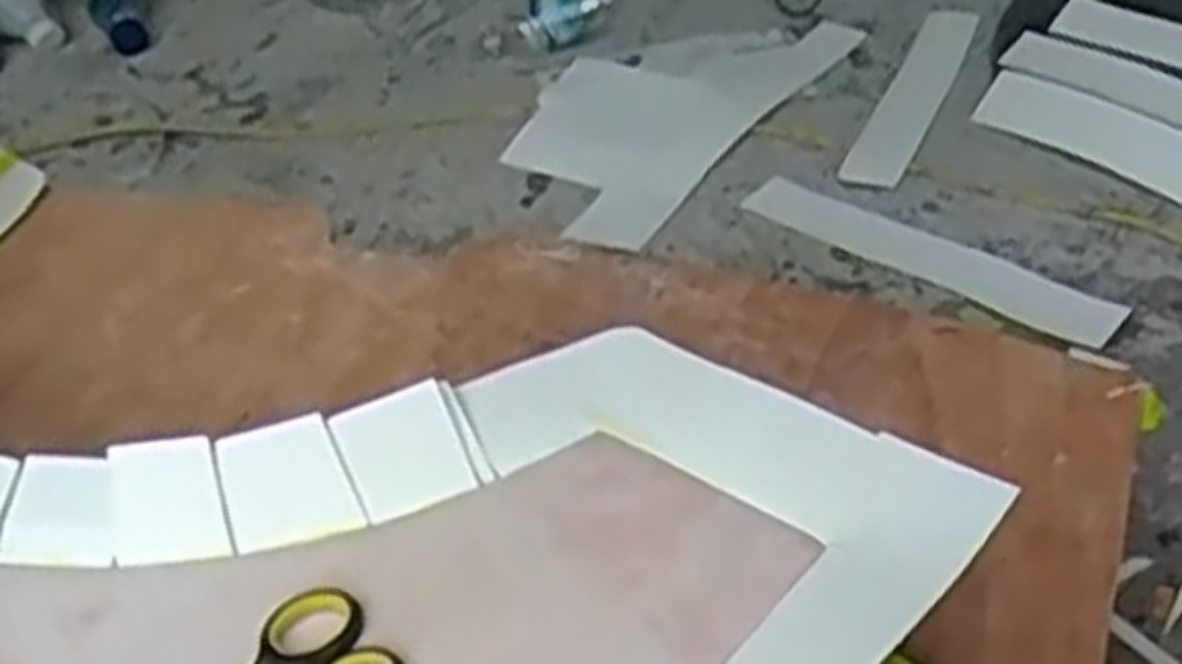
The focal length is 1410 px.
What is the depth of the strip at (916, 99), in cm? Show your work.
Edges: (964, 12), (863, 185)
True size ≈ 20.8 cm
Size in the image = √((964 - 863)² + (185 - 12)²) = 200 px
Depth = focal length × true size / size in the image = 1410 × 20.8 / 200 = 146.6 cm
